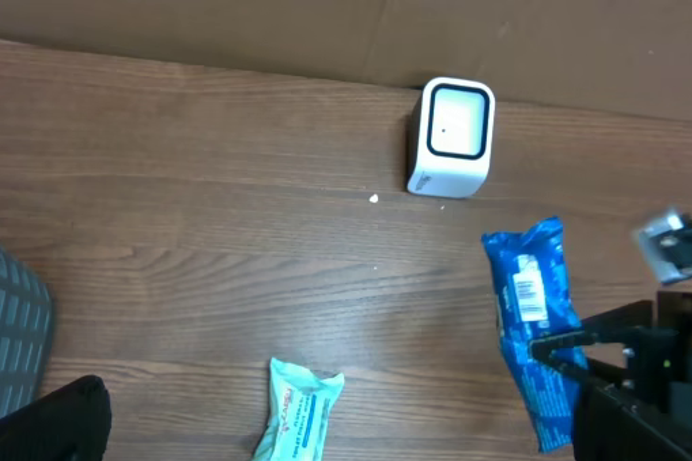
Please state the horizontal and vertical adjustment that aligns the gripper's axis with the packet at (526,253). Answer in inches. right 5.4 and down 2.8
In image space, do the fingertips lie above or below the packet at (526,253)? below
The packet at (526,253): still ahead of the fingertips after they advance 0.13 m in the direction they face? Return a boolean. true
